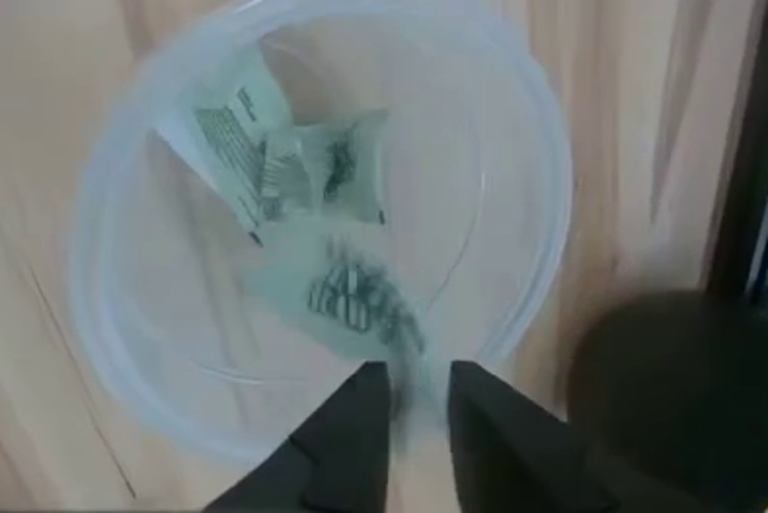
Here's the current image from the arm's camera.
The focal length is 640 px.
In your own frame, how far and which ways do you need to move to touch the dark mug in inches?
Right: 5 inches / down: 3 inches / forward: 4 inches
